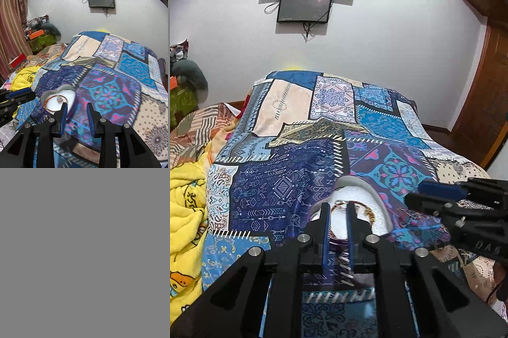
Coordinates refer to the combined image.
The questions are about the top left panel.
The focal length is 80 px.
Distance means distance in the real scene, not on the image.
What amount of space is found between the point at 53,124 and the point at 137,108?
0.212m

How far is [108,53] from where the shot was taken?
48.3cm

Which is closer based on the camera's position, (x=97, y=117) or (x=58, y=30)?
(x=97, y=117)

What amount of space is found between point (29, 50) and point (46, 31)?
1.893 ft

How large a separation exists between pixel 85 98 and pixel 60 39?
169.9 cm

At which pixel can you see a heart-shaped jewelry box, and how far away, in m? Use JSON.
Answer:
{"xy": [58, 102], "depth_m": 0.192}

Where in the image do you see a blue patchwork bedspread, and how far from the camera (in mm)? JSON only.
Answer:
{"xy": [123, 72], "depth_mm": 315}

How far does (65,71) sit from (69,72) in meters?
0.014

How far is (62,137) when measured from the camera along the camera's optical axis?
0.481 ft

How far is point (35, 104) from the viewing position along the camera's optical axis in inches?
10.47

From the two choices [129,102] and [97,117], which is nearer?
[97,117]

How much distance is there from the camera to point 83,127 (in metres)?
0.167

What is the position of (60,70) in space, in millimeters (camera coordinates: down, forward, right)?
(-53, 309, -92)

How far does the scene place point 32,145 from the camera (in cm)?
4.2

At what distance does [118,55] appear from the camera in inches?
18.42

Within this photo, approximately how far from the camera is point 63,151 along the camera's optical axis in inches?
4.82

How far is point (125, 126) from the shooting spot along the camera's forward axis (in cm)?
6.6

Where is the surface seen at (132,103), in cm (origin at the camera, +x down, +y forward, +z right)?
(5.2, 18.7, 13.6)

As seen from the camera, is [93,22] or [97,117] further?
[93,22]
